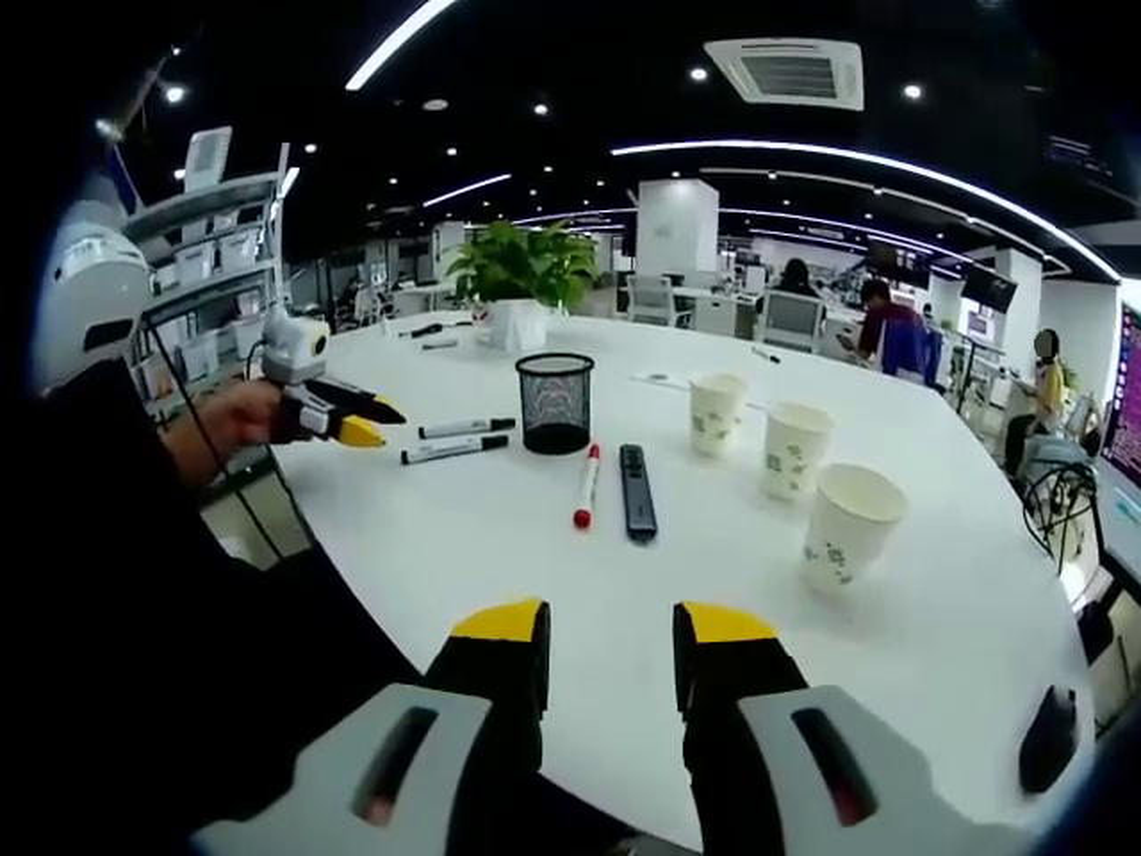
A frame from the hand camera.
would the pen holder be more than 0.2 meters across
no
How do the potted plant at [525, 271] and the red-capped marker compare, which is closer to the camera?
the red-capped marker
